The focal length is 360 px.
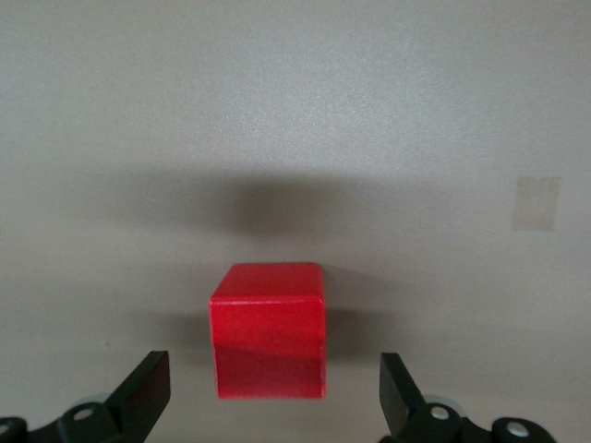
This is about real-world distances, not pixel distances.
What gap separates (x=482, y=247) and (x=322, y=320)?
0.103m

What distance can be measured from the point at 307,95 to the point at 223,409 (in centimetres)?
19.0

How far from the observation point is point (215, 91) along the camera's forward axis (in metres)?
0.179

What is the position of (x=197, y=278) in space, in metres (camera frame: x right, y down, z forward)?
(-0.057, 0.030, 0.201)

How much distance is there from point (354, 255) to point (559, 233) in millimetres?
110

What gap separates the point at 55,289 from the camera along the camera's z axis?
20.4 centimetres

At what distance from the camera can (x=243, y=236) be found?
7.69 inches

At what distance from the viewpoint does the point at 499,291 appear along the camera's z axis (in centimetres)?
19.8

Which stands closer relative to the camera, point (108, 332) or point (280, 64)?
point (280, 64)

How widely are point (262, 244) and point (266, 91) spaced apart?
0.079 m

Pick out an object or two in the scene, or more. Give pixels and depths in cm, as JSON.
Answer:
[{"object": "block", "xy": [269, 329], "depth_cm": 15.1}]

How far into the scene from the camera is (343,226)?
7.57 inches

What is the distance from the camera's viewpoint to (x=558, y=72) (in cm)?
17.4

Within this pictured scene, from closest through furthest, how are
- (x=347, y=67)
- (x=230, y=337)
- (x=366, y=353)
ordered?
(x=230, y=337), (x=347, y=67), (x=366, y=353)

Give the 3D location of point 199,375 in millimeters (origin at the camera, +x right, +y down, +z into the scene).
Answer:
(-59, 90, 214)

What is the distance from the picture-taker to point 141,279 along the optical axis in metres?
0.202

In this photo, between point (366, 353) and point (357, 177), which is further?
point (366, 353)

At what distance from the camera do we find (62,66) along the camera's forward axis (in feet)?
0.584
